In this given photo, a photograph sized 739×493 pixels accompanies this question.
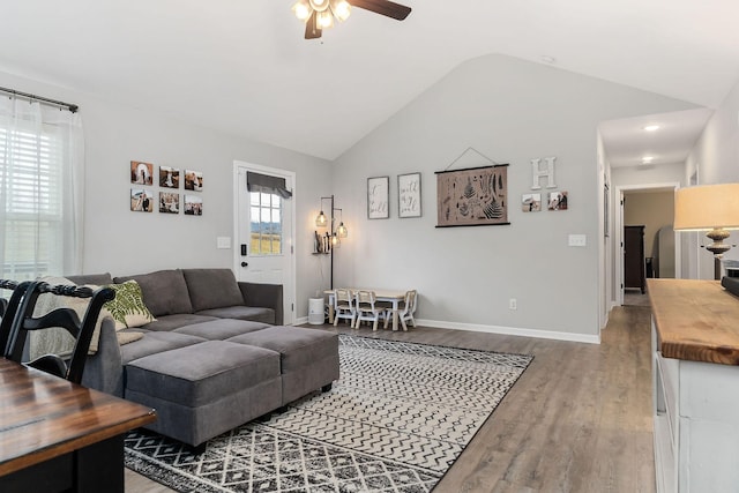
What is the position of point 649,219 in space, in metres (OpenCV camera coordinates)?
(6.47, -0.61, 10.00)

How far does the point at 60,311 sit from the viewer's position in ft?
4.45

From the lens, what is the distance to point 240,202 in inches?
201

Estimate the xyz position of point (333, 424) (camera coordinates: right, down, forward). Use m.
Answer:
(-0.22, 1.08, 2.63)

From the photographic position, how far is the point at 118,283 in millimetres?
3643

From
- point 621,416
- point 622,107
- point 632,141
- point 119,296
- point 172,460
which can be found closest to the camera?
point 172,460

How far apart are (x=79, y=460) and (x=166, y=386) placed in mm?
1550

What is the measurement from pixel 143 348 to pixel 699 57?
4.38 metres

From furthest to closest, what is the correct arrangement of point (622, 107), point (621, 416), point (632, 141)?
point (632, 141), point (622, 107), point (621, 416)

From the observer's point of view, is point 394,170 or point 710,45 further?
point 394,170

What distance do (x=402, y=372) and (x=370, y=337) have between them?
1.38 meters

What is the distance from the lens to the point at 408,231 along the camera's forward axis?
591cm

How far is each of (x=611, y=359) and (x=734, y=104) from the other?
232cm

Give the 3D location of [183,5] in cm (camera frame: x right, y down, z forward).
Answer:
(-140, -181, 324)

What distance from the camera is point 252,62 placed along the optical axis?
4117 millimetres

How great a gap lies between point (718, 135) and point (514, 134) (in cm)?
191

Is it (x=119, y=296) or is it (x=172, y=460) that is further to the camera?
(x=119, y=296)

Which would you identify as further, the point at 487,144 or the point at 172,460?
the point at 487,144

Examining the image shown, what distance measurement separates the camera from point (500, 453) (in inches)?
89.4

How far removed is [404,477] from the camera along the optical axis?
6.66 ft

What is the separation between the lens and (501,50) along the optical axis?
4.95 m

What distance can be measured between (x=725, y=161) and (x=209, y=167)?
4861mm

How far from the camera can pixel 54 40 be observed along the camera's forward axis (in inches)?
125
